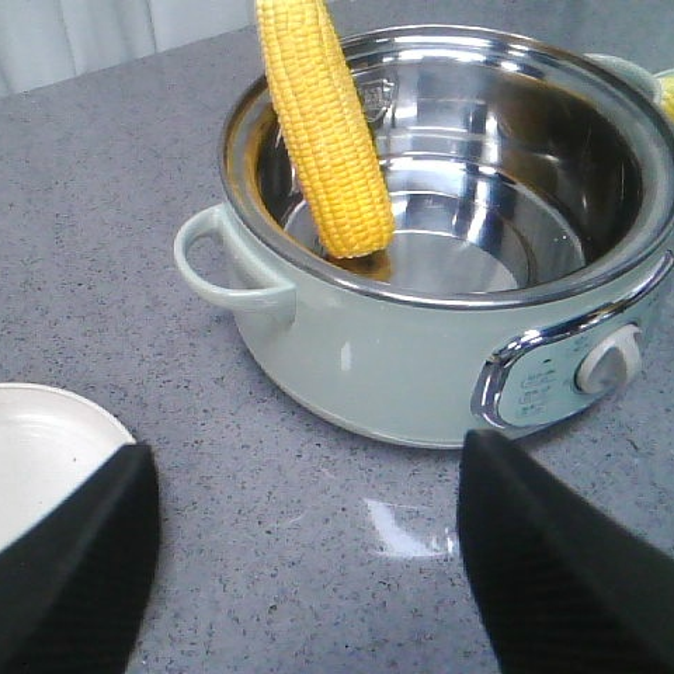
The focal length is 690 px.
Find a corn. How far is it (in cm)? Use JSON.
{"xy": [315, 97], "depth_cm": 37.9}
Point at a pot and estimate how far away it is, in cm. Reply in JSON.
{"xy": [506, 309], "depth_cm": 28.9}
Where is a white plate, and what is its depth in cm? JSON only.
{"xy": [21, 443], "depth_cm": 39.7}
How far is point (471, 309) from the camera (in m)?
0.29
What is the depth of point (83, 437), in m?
0.39
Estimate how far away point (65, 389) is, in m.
0.42
